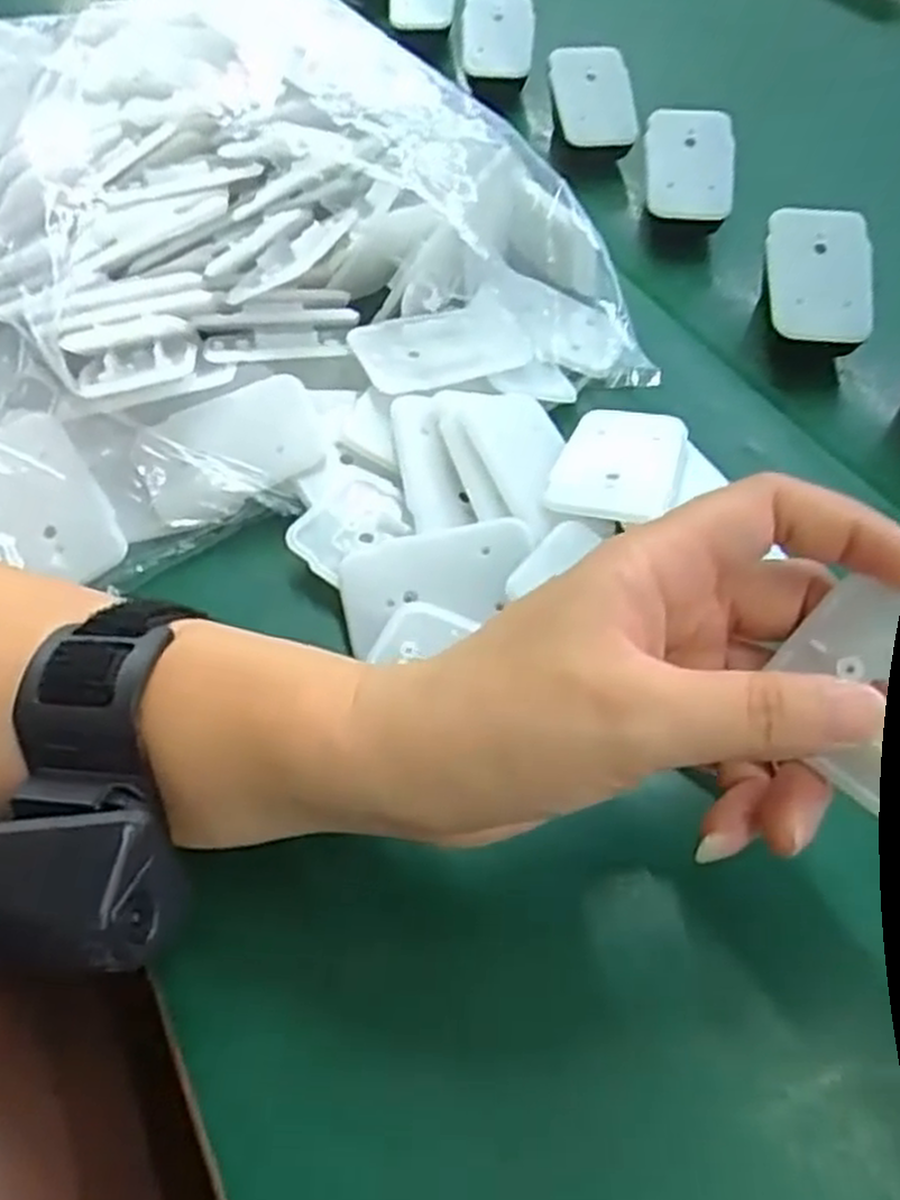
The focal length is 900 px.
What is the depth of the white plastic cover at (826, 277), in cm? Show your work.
Edge pixels: (819, 209), (819, 343)
True size: about 5.8 cm
Apparent size = 343 - 209 = 134 px
Depth = focal length * true size / apparent size = 900 * 5.8 / 134 = 39.0 cm
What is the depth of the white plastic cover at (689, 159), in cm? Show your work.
Edge pixels: (689, 110), (689, 221)
True size: about 5.6 cm
Apparent size = 221 - 110 = 111 px
Depth = focal length * true size / apparent size = 900 * 5.6 / 111 = 45.4 cm
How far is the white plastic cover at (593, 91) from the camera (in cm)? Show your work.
Edge pixels: (592, 46), (592, 149)
True size: about 5.9 cm
Apparent size = 149 - 46 = 103 px
Depth = focal length * true size / apparent size = 900 * 5.9 / 103 = 51.6 cm
